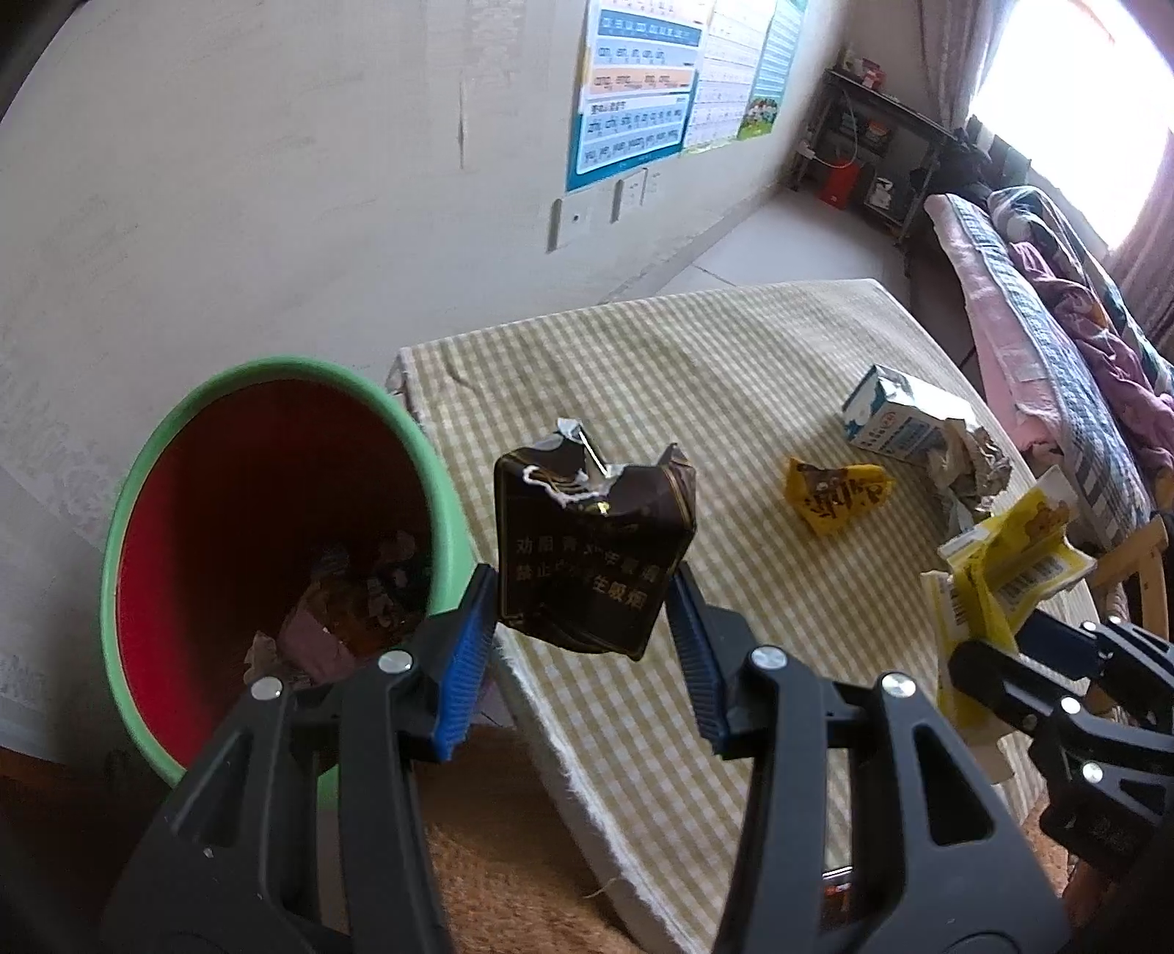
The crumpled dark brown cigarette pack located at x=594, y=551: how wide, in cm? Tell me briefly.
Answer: Just about 4.6 centimetres.
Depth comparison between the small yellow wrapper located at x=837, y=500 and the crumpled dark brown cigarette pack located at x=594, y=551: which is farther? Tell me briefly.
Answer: The small yellow wrapper lies farther out.
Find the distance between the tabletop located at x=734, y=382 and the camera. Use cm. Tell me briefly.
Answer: The tabletop located at x=734, y=382 sits about 29.9 centimetres away.
